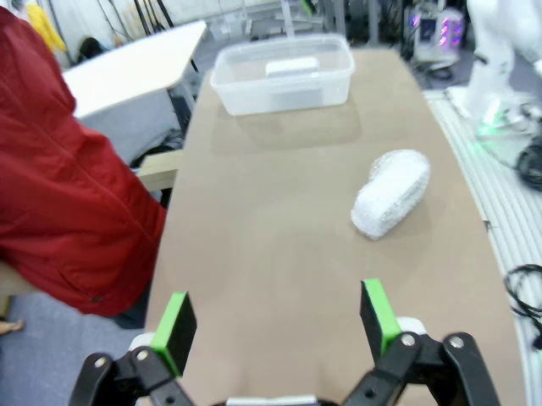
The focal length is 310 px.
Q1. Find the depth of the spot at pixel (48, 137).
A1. I'd estimate 435 millimetres.

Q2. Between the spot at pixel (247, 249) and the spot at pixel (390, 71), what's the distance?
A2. ~630 millimetres

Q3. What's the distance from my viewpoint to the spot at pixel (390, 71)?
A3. Somewhere near 756 millimetres.

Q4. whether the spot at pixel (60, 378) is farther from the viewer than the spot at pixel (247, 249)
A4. yep

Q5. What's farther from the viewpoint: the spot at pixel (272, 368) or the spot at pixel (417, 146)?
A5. The spot at pixel (417, 146) is the more distant one.

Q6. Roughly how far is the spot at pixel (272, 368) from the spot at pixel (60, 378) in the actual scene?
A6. Straight line: 1625 millimetres.

